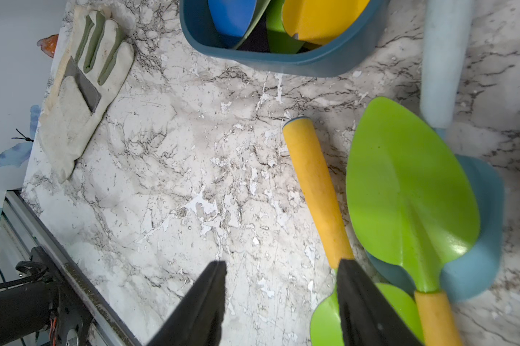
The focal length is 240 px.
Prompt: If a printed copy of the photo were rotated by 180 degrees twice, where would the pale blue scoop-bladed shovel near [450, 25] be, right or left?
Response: right

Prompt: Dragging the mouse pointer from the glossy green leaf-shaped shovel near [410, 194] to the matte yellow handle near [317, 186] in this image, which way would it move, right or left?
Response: left

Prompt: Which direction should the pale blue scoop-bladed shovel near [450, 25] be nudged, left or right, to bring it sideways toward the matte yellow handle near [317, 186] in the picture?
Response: left

